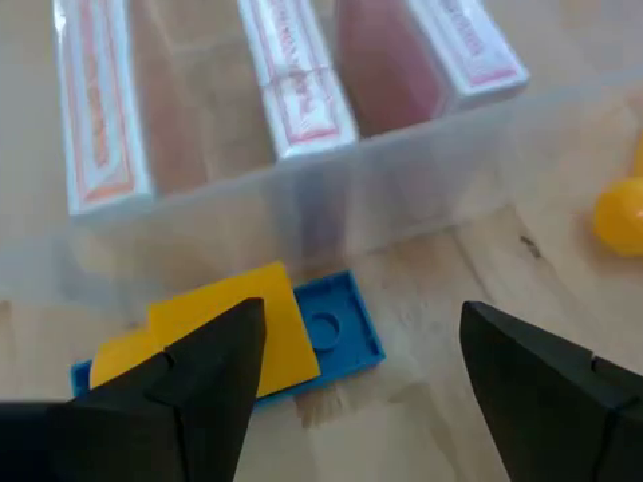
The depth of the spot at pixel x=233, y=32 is 21 centimeters.
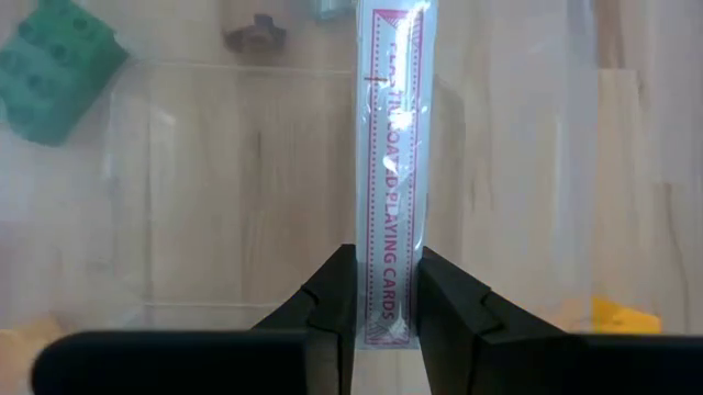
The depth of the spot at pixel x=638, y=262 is 19 centimeters.
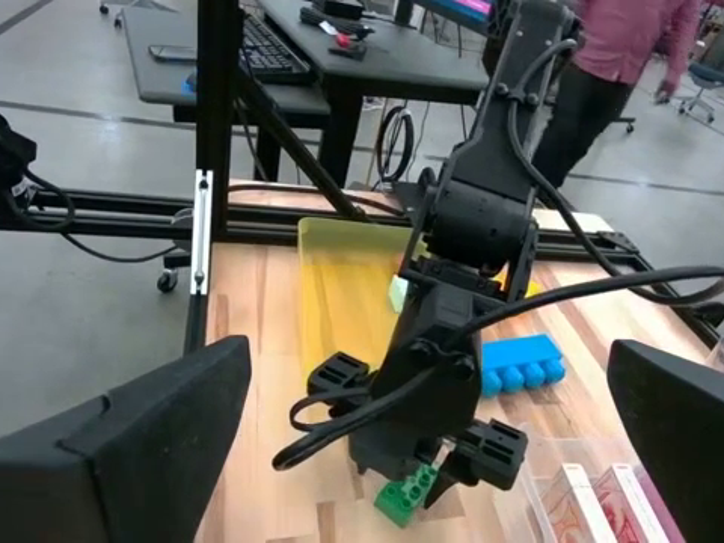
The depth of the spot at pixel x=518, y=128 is 35 centimeters.
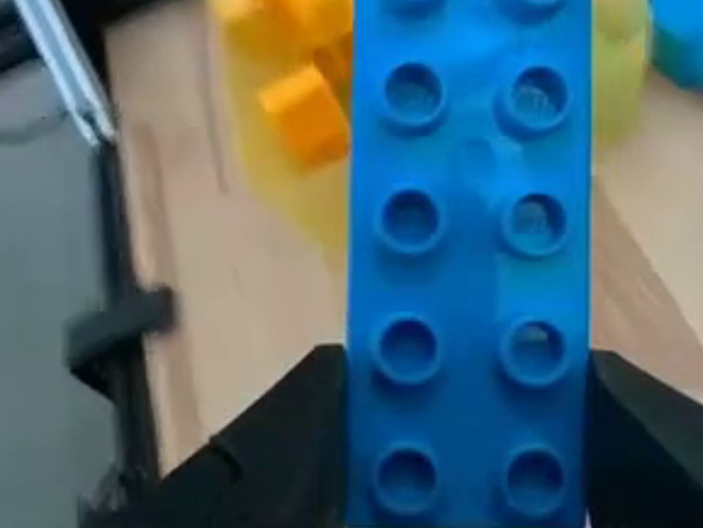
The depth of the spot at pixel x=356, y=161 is 10 centimeters.
